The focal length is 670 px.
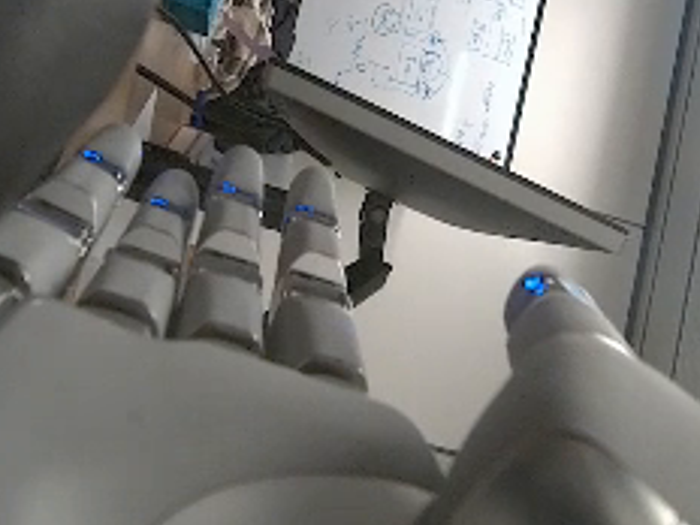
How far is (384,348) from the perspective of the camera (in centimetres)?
247.0

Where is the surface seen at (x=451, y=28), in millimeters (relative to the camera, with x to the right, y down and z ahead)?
(321, -692, 2052)

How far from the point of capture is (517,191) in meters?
0.62

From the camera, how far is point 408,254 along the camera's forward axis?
245.4cm

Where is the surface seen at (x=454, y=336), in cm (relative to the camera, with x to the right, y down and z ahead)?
(38.4, 23.8, 250.5)

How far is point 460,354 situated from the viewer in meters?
2.52

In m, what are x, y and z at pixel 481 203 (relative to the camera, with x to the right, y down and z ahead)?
(0.127, -0.055, 0.644)

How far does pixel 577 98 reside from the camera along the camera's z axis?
8.024 feet

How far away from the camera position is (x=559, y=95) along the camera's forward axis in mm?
2440

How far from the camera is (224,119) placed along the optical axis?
1.60m

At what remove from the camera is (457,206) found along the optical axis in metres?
0.67

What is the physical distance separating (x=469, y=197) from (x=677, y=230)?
6.480ft

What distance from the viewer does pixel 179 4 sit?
734mm
